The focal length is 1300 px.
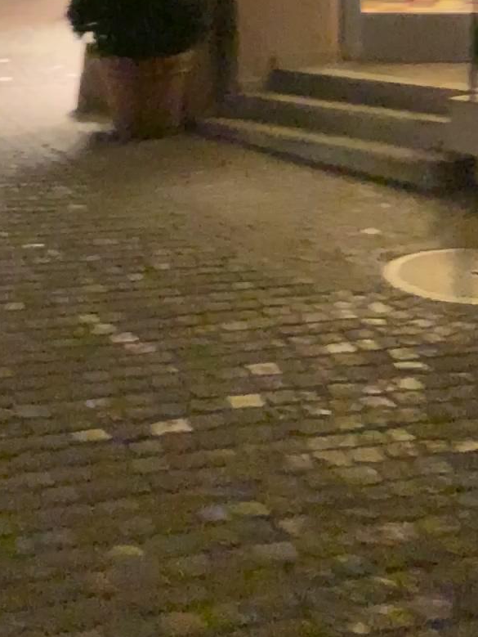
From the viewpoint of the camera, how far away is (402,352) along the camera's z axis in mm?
4066

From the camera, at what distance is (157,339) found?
4.15 metres

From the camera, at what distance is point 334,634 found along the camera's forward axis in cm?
256

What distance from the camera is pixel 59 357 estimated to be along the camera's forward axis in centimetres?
399

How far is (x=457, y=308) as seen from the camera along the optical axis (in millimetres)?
4483

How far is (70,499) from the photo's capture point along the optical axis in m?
3.11

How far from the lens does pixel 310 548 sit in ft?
9.49
